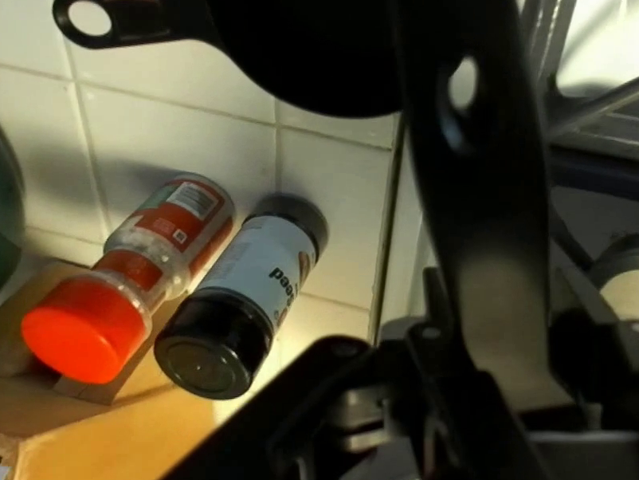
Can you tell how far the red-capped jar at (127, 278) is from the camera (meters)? Depth: 0.264 m.
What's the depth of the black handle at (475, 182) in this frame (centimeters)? It's about 11.6 cm away.
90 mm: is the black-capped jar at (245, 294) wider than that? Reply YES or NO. NO
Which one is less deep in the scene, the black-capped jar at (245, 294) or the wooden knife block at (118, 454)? Closer: the black-capped jar
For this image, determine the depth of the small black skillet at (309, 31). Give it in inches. Roughly 9.9 in.
